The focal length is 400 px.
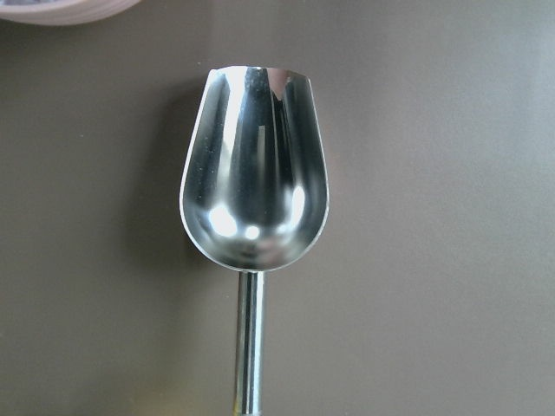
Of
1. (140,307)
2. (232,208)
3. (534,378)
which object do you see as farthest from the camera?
(534,378)

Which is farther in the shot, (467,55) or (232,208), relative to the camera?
(467,55)

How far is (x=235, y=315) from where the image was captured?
1.012ft

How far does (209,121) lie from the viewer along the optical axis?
0.27 metres

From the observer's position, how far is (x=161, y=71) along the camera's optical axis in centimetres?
29.1

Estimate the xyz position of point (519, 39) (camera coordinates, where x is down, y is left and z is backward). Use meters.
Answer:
(-0.130, -0.187, -0.310)

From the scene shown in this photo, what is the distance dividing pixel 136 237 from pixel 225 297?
0.08 meters

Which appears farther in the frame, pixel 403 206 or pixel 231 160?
pixel 403 206

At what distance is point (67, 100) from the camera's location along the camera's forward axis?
0.29 meters

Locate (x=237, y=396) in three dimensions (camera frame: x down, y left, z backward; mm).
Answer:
(121, 26, -256)

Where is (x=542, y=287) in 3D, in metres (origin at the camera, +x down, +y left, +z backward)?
(0.066, -0.216, -0.327)

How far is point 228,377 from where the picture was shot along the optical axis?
0.31 metres

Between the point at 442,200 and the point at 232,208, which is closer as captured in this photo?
the point at 232,208

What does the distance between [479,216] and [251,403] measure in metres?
0.22

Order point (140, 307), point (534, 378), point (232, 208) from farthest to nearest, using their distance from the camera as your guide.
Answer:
point (534, 378)
point (140, 307)
point (232, 208)

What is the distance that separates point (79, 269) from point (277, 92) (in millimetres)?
196

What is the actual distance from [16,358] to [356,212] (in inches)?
10.95

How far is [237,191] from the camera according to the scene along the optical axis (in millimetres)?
281

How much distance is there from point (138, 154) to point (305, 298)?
16.7 cm

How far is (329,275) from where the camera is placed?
1.025ft

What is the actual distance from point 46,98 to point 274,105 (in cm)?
16.3

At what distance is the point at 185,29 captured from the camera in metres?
0.29

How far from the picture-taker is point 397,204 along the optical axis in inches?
12.31
